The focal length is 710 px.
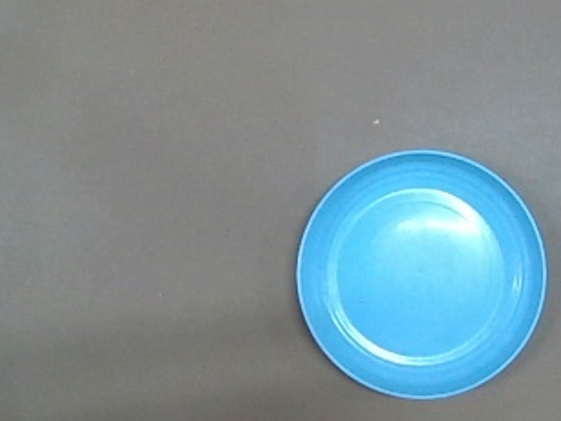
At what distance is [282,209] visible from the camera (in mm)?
588

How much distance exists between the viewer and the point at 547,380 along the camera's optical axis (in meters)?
0.547

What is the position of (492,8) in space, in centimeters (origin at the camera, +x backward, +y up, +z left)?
(-56.2, 16.6, -17.4)

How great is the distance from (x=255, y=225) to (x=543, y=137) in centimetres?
24.8

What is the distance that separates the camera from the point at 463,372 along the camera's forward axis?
0.546m

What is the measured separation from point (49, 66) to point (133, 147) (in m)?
0.100

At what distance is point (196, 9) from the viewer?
1.981ft

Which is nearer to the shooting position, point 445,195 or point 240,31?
point 445,195

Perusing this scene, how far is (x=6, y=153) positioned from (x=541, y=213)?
45.2cm

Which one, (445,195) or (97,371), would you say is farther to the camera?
(97,371)

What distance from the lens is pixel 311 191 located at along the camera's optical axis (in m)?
0.584

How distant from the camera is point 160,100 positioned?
1.993 feet

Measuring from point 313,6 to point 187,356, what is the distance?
0.310 meters

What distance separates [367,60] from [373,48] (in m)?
0.011

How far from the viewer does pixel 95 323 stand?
2.013 ft

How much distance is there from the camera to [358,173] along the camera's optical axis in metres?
0.561

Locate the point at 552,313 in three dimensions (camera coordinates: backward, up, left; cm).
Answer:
(-54.8, -8.4, -22.2)

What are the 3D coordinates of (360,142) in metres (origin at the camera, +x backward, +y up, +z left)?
(-0.578, 0.056, -0.067)

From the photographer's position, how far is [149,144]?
0.608m

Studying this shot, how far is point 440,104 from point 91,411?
389 millimetres

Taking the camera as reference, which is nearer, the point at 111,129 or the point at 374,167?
the point at 374,167
